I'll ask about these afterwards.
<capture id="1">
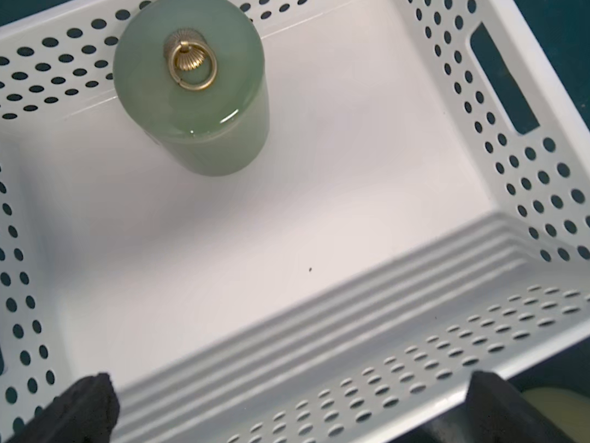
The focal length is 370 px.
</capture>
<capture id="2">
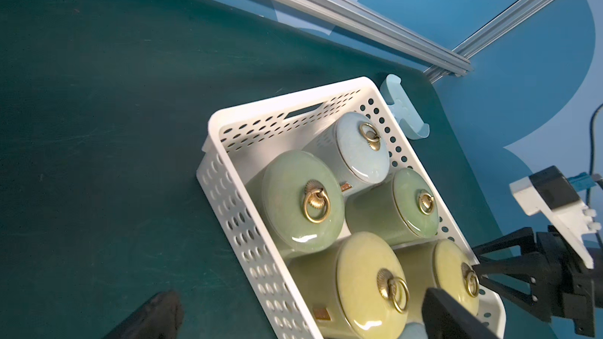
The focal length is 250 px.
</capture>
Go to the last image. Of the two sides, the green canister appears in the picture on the right.
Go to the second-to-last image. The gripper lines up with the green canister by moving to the left.
